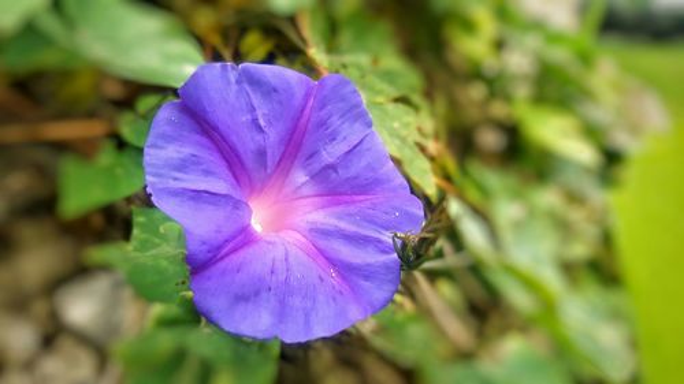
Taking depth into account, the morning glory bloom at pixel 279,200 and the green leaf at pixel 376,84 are 67 mm apart.
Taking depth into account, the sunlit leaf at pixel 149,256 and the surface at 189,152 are 37 mm apart.
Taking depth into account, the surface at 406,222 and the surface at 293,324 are 43 mm apart.
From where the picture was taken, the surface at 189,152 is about 340 mm away.
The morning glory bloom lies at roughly 356 mm from the camera.
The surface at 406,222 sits 351 mm from the camera.
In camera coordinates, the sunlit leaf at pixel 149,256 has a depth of 361 mm.
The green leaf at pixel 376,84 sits 406 mm from the camera.
